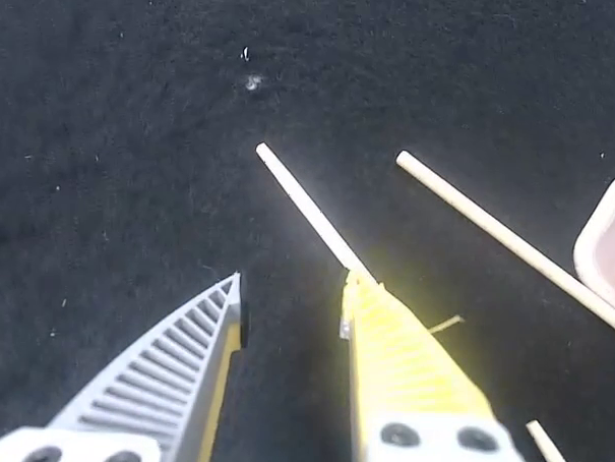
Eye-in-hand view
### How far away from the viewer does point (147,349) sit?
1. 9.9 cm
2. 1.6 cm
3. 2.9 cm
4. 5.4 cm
1

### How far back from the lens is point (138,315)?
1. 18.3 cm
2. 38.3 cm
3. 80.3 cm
1

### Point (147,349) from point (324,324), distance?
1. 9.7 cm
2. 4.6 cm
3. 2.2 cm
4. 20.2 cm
1

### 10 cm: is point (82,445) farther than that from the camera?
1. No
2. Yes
1

